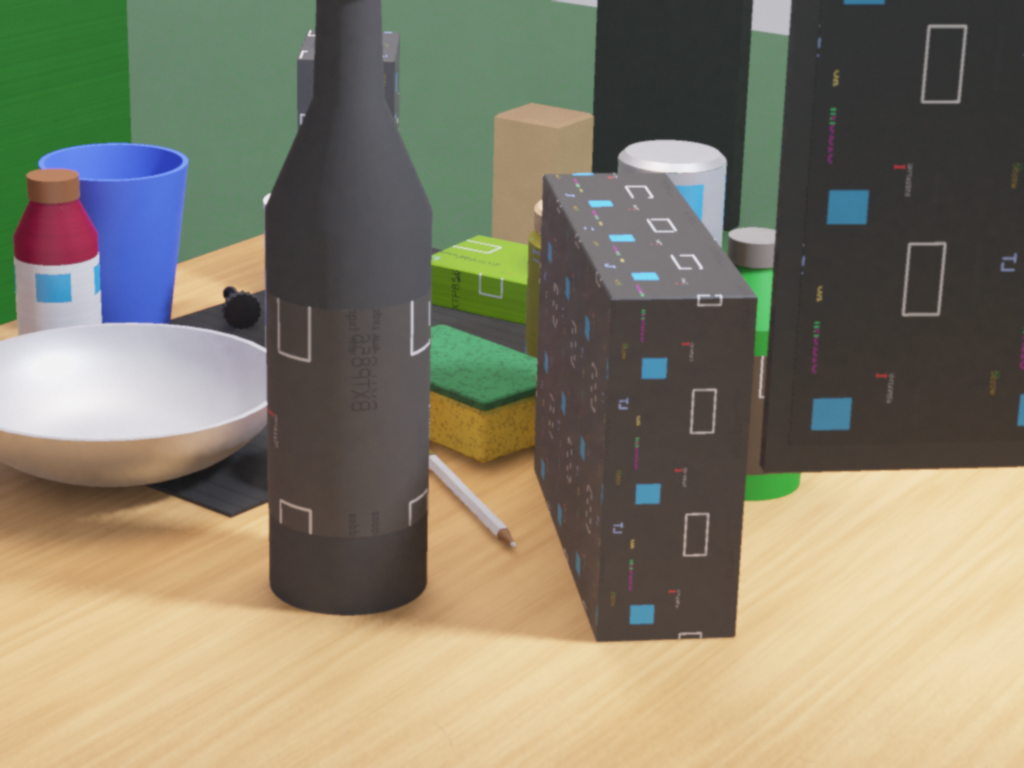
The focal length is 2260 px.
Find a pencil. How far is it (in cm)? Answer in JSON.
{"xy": [470, 500], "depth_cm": 116.8}
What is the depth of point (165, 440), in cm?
113.1
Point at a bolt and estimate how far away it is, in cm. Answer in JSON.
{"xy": [240, 308], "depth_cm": 142.1}
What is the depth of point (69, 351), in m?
1.280
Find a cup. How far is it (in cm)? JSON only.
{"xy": [131, 223], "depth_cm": 136.5}
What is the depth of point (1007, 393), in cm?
87.3
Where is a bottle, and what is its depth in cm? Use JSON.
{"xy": [55, 256], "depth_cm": 130.6}
